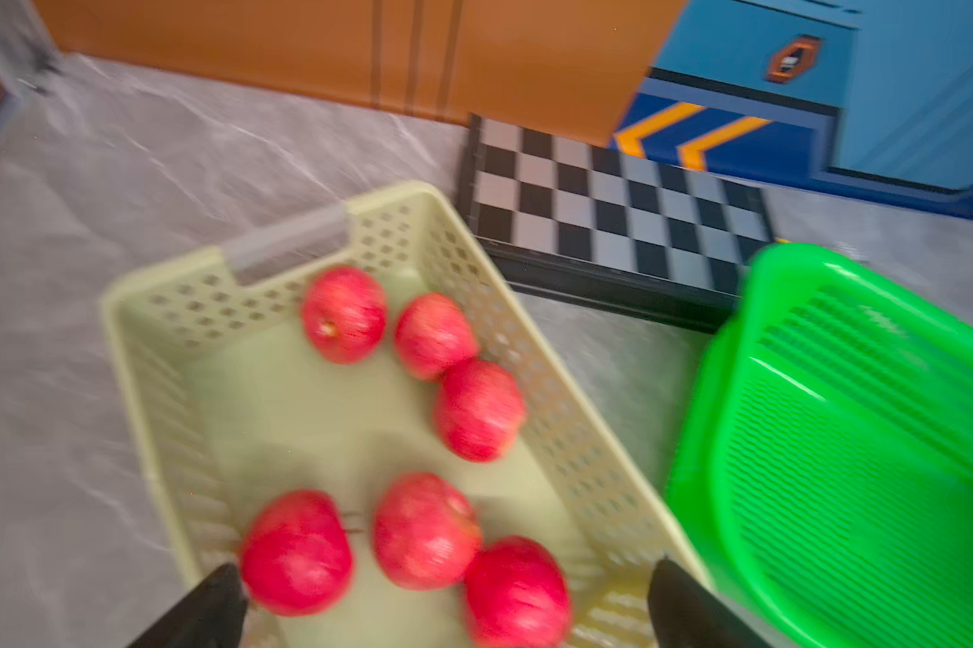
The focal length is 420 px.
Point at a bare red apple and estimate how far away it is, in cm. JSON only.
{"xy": [344, 310], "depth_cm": 27.4}
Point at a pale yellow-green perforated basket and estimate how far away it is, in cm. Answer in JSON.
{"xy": [257, 421], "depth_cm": 28.4}
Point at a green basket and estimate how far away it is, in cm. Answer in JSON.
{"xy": [861, 493], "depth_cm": 34.1}
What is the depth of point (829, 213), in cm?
50.7
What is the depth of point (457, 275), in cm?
30.5
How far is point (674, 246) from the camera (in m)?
0.376
